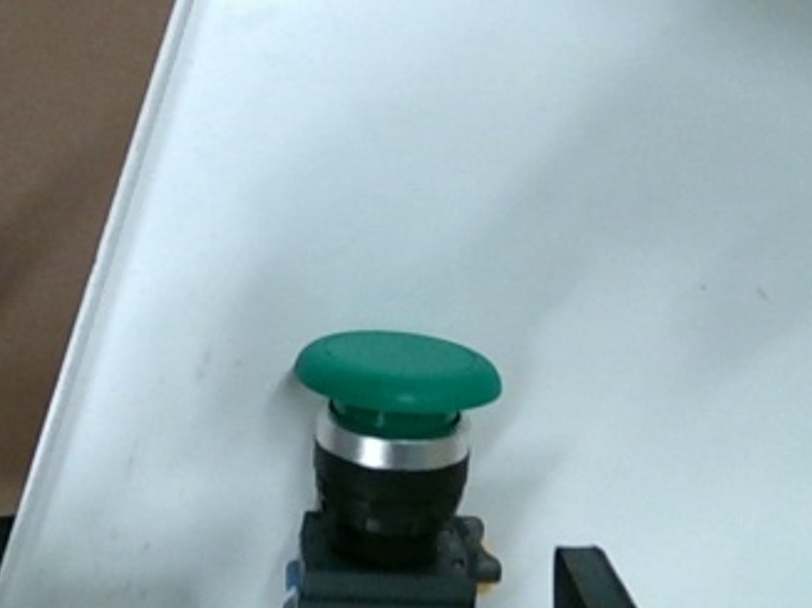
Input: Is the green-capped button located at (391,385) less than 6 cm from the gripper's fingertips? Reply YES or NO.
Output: YES
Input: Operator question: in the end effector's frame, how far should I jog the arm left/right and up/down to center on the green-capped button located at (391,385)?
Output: right: 2.2 cm, then up: 2.6 cm
